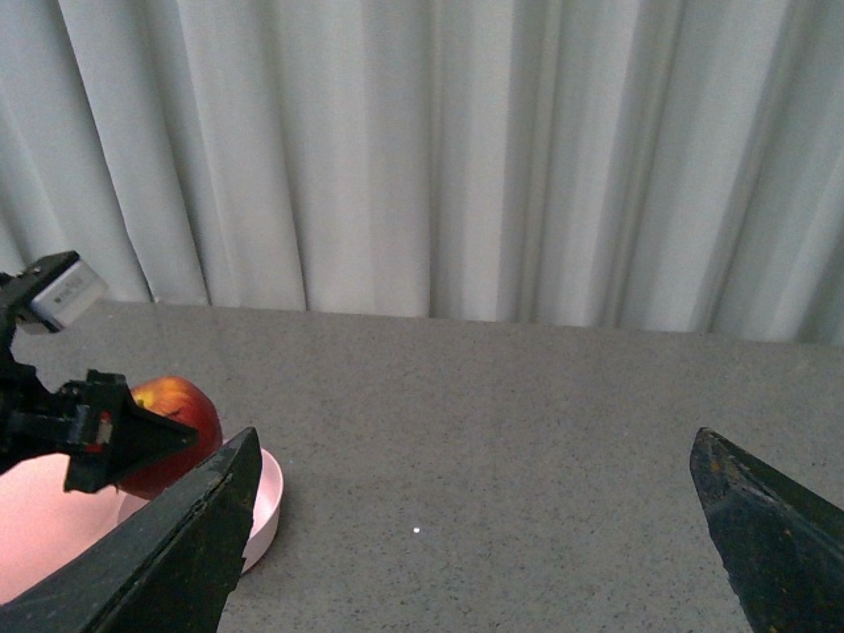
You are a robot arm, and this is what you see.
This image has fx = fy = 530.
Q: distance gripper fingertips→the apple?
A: 0.300 m
